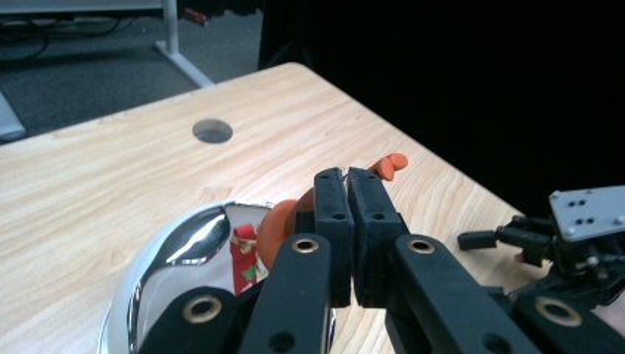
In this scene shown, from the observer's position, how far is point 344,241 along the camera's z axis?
3.27 inches

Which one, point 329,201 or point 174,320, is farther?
point 329,201

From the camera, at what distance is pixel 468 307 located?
56mm

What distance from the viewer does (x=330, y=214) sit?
0.281 ft

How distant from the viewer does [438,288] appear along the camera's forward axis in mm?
61

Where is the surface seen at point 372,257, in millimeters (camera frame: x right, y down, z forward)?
(15, 21, 83)

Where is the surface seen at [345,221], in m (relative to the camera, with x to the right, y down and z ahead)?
(0.008, 0.011, 0.083)

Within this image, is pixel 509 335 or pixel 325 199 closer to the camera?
pixel 509 335

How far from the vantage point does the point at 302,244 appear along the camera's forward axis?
76 millimetres

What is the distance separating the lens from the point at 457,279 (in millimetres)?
63

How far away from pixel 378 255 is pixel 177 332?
5.0 centimetres

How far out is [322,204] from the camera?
0.301 feet

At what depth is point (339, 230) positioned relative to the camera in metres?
0.083

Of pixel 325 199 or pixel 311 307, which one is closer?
pixel 311 307
